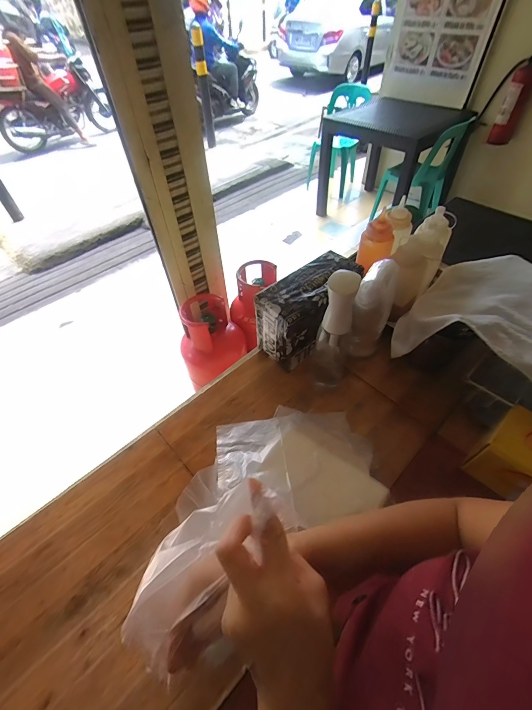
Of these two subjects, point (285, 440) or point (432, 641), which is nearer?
point (432, 641)

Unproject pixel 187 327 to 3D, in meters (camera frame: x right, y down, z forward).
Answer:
(-0.325, -0.113, 1.326)

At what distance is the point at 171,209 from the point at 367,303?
93.1cm

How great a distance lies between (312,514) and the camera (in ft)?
1.684

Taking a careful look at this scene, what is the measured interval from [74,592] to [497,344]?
791mm

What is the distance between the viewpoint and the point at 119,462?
602 mm

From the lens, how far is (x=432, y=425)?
651 millimetres

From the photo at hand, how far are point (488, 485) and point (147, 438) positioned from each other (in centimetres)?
63.7

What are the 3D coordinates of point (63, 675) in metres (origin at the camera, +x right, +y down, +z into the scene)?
(-0.269, 0.426, 0.423)

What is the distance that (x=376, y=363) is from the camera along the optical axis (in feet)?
2.469

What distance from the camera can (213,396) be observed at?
72.8cm

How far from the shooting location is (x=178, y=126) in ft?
3.602

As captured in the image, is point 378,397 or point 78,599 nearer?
point 78,599

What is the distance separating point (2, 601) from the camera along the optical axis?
469 millimetres

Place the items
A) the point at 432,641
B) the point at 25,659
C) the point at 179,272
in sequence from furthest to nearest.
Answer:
the point at 179,272 > the point at 25,659 > the point at 432,641

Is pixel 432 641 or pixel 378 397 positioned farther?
pixel 378 397

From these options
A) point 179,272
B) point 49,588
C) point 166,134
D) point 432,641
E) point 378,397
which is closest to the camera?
point 432,641

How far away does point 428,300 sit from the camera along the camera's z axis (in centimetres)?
68.5

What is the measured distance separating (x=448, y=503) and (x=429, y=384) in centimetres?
40.7

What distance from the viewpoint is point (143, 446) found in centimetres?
62.5

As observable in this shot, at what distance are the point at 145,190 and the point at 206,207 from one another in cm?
27.8

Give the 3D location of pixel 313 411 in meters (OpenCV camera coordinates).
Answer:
(0.100, 0.120, 0.670)

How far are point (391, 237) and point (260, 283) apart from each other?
32.98 inches
